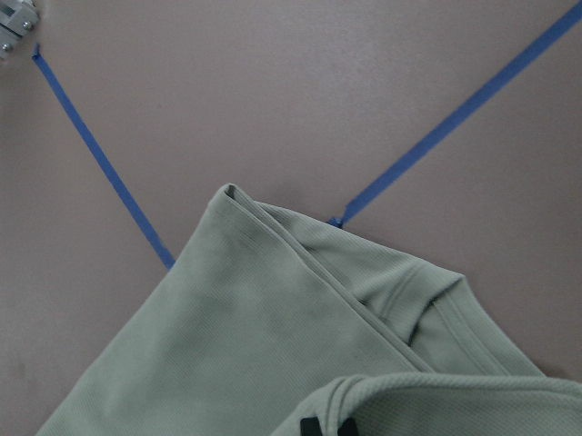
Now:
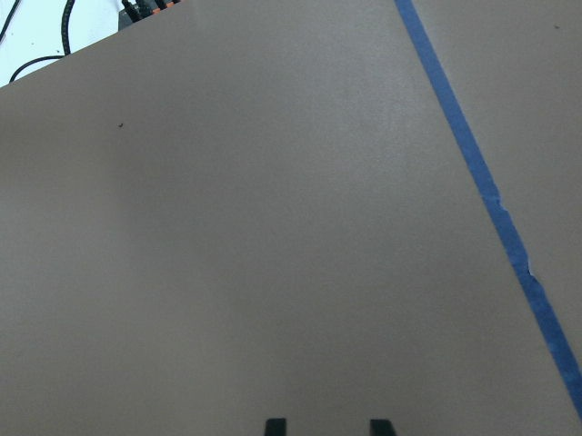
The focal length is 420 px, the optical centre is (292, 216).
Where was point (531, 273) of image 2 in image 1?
out of view
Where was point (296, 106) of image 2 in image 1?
out of view
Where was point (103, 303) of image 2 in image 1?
[210, 42]
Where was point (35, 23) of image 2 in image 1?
out of view
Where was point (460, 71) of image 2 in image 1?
out of view
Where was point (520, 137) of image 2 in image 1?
out of view
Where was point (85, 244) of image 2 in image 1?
[180, 17]
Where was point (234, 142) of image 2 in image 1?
out of view
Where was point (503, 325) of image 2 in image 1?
out of view
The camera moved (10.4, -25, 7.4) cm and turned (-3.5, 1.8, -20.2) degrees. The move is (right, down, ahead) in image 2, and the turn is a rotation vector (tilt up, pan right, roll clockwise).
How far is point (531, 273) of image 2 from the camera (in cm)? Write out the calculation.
Same point in image 1: out of view, so can't triangulate
Depth ≈ 23.0 cm
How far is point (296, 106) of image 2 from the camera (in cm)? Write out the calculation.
Same point in image 1: out of view, so can't triangulate
Depth ≈ 28.2 cm
